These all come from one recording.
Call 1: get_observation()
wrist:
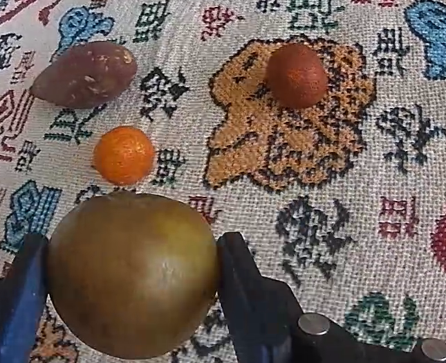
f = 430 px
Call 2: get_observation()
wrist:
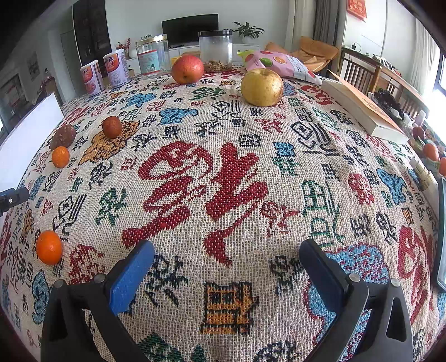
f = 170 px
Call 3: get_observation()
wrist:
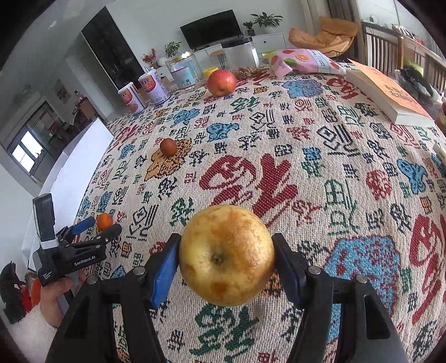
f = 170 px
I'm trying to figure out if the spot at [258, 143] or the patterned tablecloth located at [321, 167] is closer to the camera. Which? Of the spot at [258, 143] and the patterned tablecloth located at [321, 167], the camera is closer to the patterned tablecloth located at [321, 167].
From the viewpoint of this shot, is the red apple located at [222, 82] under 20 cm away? no
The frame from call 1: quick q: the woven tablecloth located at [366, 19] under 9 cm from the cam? no
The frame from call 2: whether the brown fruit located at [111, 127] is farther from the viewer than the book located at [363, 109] no
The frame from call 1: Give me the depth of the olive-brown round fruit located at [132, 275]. Measured from the camera, the olive-brown round fruit located at [132, 275] is 10.0 cm away.
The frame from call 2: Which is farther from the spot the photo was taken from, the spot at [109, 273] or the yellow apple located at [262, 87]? Between the spot at [109, 273] and the yellow apple located at [262, 87], the greater distance from the camera belongs to the yellow apple located at [262, 87].
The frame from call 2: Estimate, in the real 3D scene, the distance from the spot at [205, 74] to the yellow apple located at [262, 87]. As the crow flies, the spot at [205, 74] to the yellow apple located at [262, 87] is 22.3 cm.
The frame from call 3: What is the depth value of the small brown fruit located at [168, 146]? In camera coordinates, the small brown fruit located at [168, 146] has a depth of 26.4 cm.
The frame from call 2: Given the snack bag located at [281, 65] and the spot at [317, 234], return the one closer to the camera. Of the two, the snack bag located at [281, 65] and the spot at [317, 234], the one nearest the camera is the spot at [317, 234].
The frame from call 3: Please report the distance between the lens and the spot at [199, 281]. The range from the camera to the spot at [199, 281] is 8.4 cm.
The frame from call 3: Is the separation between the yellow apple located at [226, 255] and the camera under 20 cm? yes
